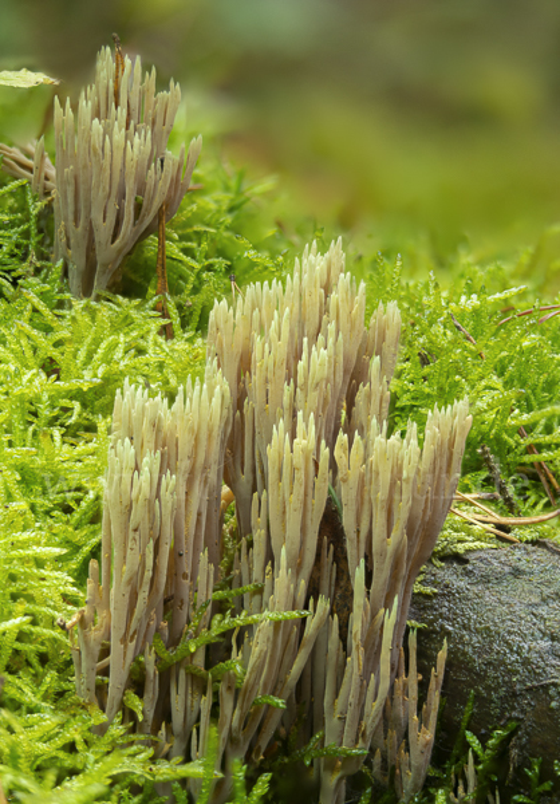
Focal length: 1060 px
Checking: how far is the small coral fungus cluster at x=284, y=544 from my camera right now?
14.8 centimetres

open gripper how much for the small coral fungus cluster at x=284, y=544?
4.6 centimetres

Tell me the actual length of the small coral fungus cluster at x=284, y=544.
8.0 centimetres

